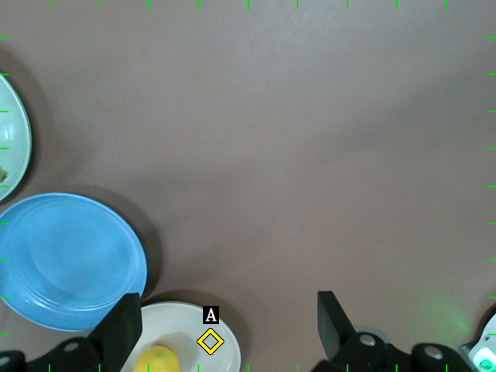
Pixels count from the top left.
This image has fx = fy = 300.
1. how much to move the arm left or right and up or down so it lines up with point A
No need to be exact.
Left by 44 millimeters, down by 191 millimeters
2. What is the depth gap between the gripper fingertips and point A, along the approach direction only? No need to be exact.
243 millimeters
